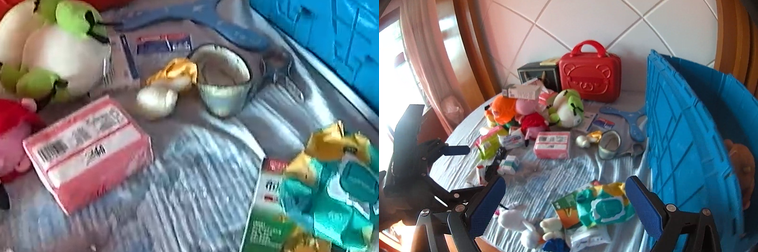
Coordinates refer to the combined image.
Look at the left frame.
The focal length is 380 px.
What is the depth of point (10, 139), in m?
0.376
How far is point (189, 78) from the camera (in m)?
0.451
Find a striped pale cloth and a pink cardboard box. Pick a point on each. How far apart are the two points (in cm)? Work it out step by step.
Striped pale cloth: at (131, 221), depth ≈ 38.7 cm
Pink cardboard box: at (88, 147), depth ≈ 38.2 cm
Gap across the image ≈ 8.9 cm
Depth gap = 38.7 − 38.2 = 0.5 cm
Straight-line distance = √(gap across the image² + depth gap²) = √(8.9² + 0.5²) = 8.9 cm
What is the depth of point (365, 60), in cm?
38.8
